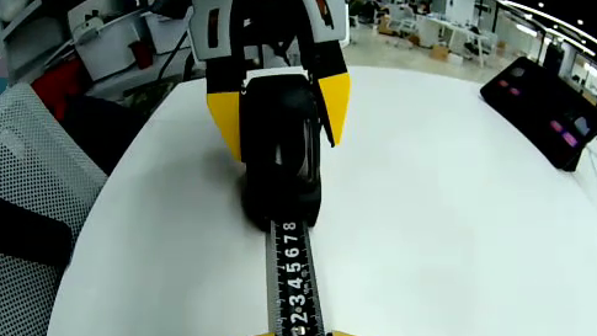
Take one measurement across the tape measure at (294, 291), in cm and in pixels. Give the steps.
Actual size ≈ 2.5 cm
Opposite edges: (271, 296), (317, 288)
Size in pixels = √((317 − 271)² + (296 − 288)²) = 47 px
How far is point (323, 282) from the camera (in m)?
0.151
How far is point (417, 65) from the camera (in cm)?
246.2
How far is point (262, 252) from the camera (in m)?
0.168
